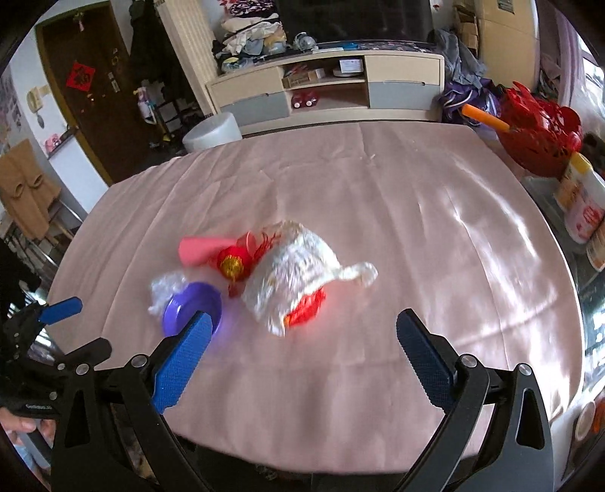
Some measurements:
Q1. 280 cm: is the surface at (213, 123) farther than that from the camera? Write 1 for yes and 0 for no.
A1. 0

Q2. How far away does the surface at (352, 171) sit from the point where this was shot? Report lengths in cm. No need to be exact. Number only.
A2. 31

Q3. Taking the surface at (270, 444) as the reference, how far behind it is the surface at (158, 220) in depth? Report lengths in cm. No need to be exact. Number only.
A3. 21

